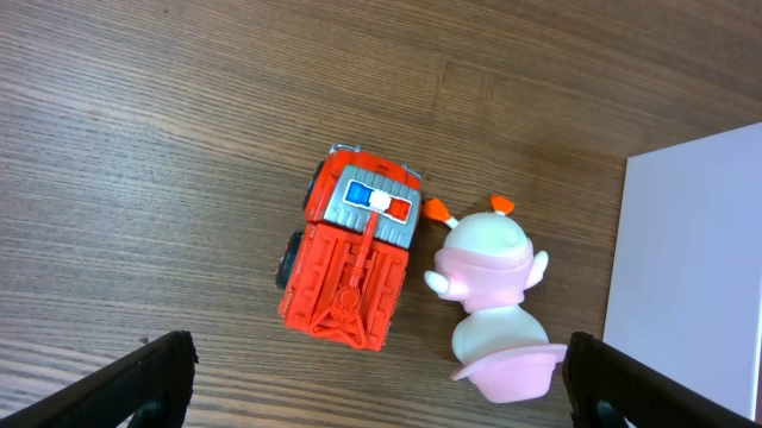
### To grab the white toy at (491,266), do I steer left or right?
Right.

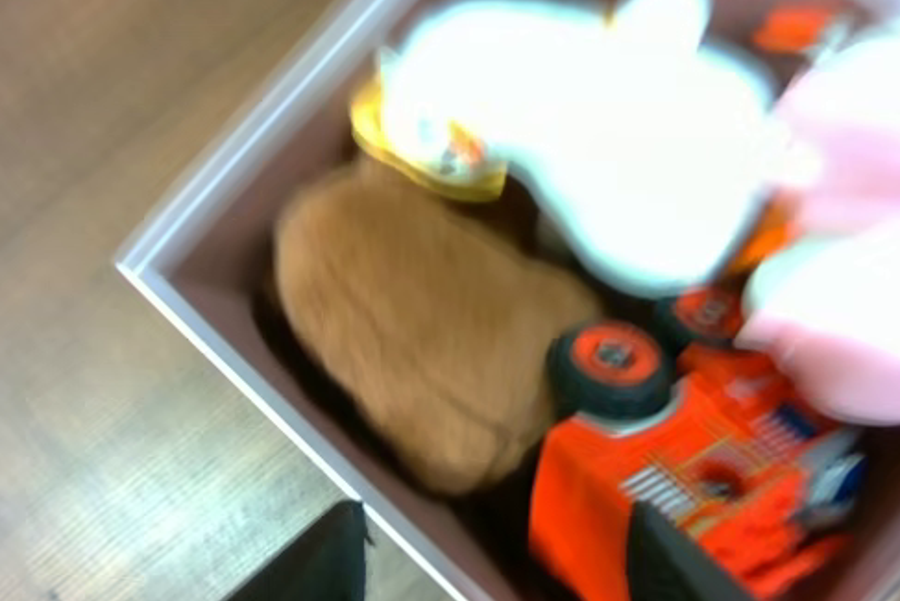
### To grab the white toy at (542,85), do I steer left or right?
Right.

